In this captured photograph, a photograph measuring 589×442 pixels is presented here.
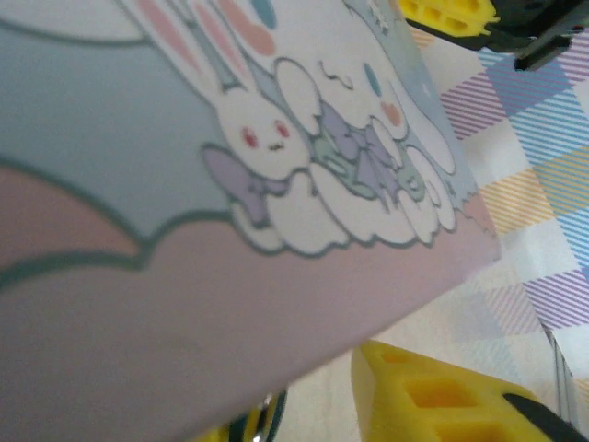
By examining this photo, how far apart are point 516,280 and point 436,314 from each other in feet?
1.171

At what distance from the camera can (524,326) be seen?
448 mm

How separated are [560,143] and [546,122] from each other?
0.038 meters

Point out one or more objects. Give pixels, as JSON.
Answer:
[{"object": "metal glint", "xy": [266, 416]}]

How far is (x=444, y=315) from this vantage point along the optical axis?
0.262 m

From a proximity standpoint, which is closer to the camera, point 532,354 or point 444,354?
point 444,354

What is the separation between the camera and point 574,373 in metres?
0.588

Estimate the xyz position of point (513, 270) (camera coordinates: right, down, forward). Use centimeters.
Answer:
(33.2, 7.1, 53.2)

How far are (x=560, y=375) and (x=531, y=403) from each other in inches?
23.73

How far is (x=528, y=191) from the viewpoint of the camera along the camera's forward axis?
0.582 meters

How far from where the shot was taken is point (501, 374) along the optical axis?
31.1 centimetres

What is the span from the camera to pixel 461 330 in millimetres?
277

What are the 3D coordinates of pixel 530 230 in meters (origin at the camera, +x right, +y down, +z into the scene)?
(0.397, 0.014, 0.589)

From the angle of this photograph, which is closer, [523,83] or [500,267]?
[500,267]

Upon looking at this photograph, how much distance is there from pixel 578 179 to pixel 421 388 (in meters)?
0.637

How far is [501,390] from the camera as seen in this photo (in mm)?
64

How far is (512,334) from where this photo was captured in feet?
1.276

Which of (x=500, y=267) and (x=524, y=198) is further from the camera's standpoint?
(x=524, y=198)
